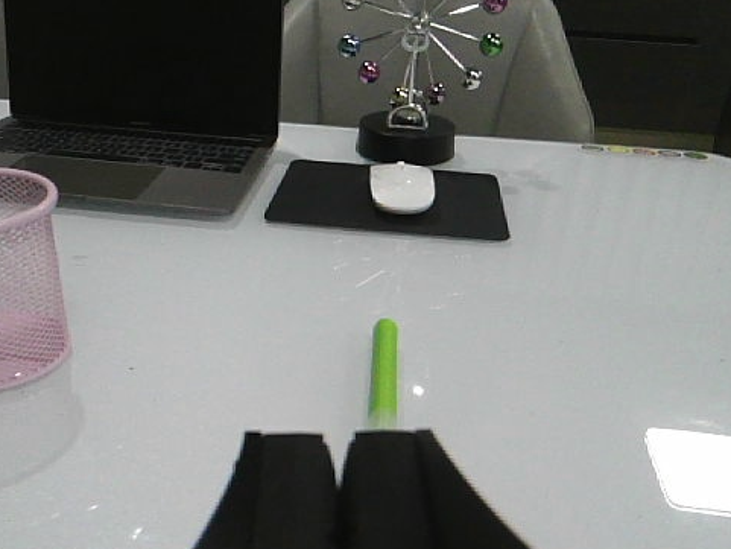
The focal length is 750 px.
> Verify: point (2,485) has smaller depth from the camera than point (303,466).
Nope.
> Give the 3D distance separating point (449,256) and point (485,98). Measure in cm. No need to be exact. Leave out the unit.
47
> What distance separates point (219,352) from the green marker at (385,370) (cm)? No need to be exact. Leave out the unit. If it isn't there, say "n/a".
11
